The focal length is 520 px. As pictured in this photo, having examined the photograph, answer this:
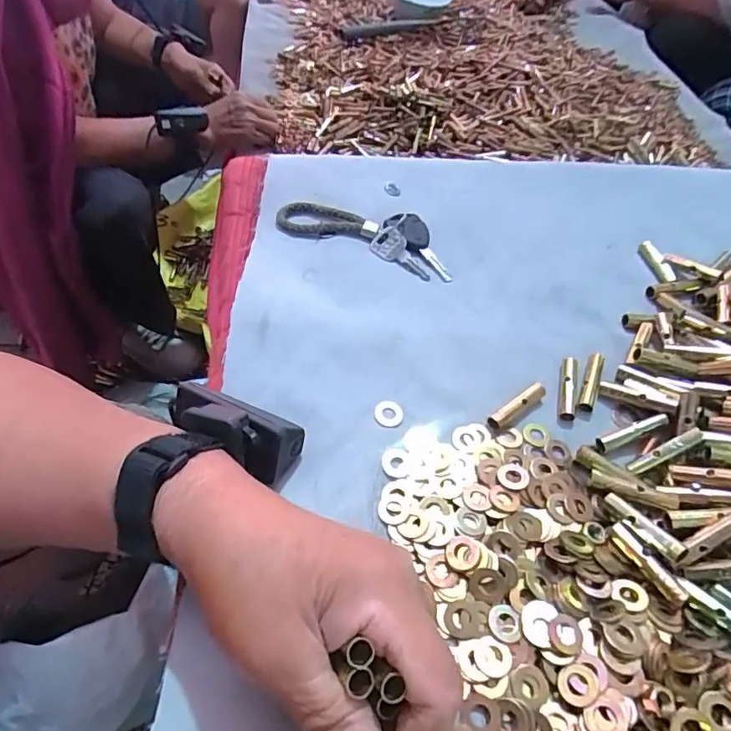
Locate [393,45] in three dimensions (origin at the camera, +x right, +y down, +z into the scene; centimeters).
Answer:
(5.6, -63.8, 103.9)

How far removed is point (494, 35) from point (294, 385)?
1187 mm

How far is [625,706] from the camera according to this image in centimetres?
21.5

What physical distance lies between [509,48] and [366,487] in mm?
1129

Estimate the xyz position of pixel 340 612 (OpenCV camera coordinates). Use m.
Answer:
(-0.009, 0.086, 0.178)

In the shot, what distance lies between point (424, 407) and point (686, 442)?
0.478 feet

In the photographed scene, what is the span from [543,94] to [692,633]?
3.036 feet

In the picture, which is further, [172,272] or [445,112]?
[172,272]

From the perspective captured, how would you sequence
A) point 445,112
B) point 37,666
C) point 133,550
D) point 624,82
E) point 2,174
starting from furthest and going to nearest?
point 624,82, point 445,112, point 2,174, point 37,666, point 133,550

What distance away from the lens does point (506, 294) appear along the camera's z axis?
37.2cm

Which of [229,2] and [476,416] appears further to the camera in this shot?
[229,2]

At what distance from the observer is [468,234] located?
16.11 inches

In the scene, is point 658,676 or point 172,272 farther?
point 172,272

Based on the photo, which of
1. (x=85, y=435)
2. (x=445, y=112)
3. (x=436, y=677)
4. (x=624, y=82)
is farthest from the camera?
(x=624, y=82)

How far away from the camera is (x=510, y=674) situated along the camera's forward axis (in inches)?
9.07

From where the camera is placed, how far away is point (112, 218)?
0.712m

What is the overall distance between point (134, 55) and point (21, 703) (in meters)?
1.043

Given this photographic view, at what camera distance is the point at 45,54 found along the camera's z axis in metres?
0.623

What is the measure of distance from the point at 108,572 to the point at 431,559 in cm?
20.1

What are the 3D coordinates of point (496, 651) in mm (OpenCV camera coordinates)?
(60, 130, 235)

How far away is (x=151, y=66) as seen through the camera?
940 millimetres

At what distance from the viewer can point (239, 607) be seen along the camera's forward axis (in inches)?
7.09

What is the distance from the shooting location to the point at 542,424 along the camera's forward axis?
31.7cm
